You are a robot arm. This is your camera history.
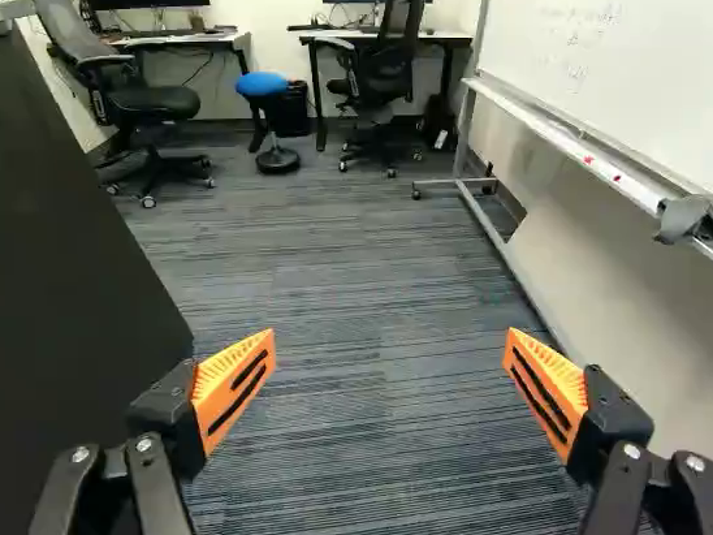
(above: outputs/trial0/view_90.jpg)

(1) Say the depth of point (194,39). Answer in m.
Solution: I'd say 2.11 m.
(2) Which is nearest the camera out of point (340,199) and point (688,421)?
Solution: It looks like point (688,421) is nearer.
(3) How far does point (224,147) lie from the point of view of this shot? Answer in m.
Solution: I'd estimate 2.71 m.
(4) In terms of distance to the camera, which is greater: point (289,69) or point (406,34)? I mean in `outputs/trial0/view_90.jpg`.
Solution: The farther one is point (289,69).
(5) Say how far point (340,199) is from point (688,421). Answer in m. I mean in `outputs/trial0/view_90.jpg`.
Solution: I get 1.80 m.
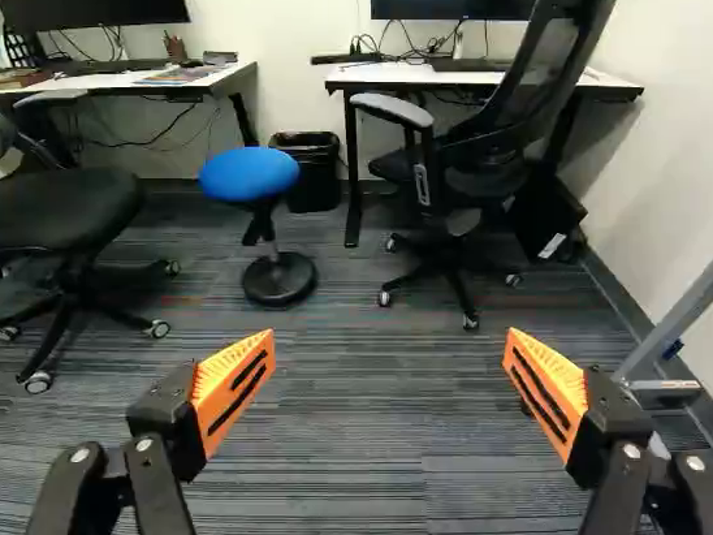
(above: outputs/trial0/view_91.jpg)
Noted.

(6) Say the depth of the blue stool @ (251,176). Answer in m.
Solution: Close to 0.99 m.
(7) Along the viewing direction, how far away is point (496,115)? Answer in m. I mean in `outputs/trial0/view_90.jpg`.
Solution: About 1.91 m from the camera.
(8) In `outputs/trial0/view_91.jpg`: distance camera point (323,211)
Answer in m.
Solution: Somewhere near 1.94 m.
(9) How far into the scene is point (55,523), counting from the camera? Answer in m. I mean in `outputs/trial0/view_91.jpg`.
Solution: It's roughly 0.08 m from the lens.
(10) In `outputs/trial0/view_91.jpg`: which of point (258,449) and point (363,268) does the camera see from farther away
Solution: Point (363,268) is the more distant one.
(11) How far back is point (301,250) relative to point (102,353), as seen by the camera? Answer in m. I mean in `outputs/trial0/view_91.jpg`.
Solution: Point (301,250) is 0.43 m farther back.
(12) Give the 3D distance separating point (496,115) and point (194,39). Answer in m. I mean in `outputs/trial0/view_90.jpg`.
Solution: I'd say 2.04 m.
